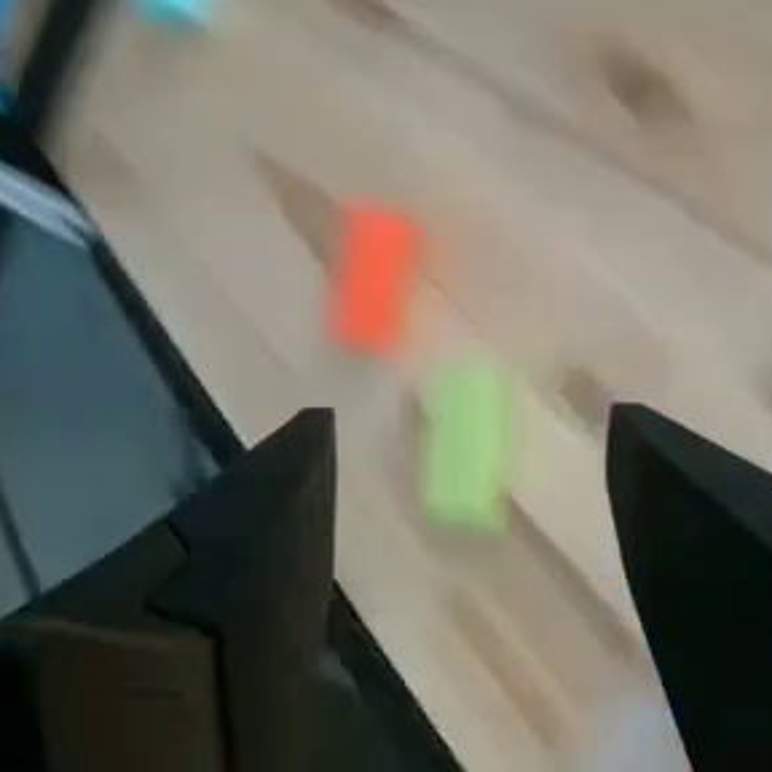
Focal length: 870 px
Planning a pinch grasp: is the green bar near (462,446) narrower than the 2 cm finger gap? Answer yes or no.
no

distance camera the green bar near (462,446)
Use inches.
around 13.7 in

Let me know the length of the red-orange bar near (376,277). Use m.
around 0.066 m

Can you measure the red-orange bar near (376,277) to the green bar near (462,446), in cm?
around 8.7 cm

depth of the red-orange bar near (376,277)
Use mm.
around 388 mm

